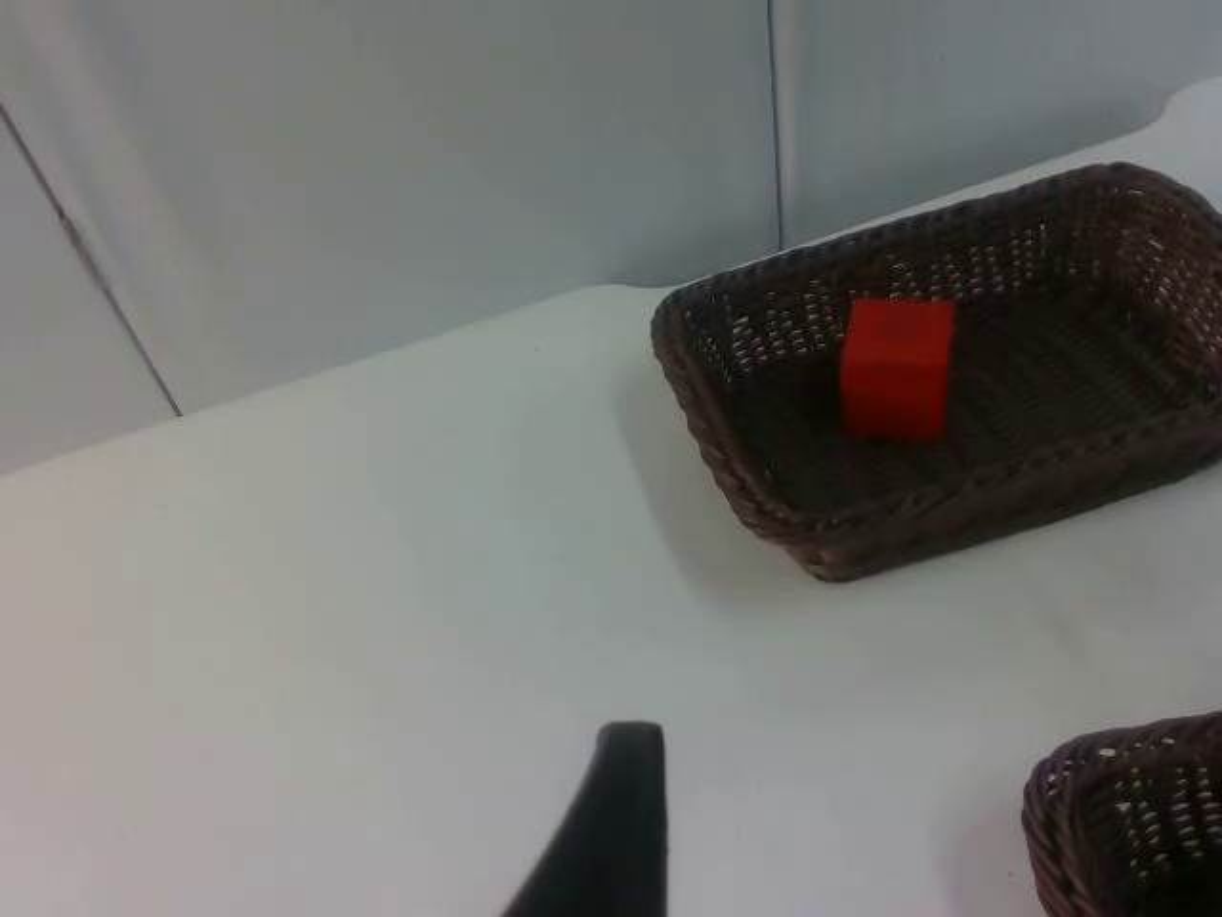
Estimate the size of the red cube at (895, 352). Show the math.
Physical size ≈ 6.8 cm
Edges: (889, 438), (900, 301)
Apparent size = sqrt((900 - 889)^2 + (438 - 301)^2) = 137 px
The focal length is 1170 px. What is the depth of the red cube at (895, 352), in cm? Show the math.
Distance = focal length * physical size / apparent size = 1170 * 6.8 / 137 = 58.1 cm
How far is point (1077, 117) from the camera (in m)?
0.79
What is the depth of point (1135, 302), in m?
0.63
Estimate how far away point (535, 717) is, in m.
0.53
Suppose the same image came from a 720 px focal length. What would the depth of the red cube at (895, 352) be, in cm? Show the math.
Distance = focal length * physical size / apparent size = 720 * 6.8 / 137 = 35.7 cm
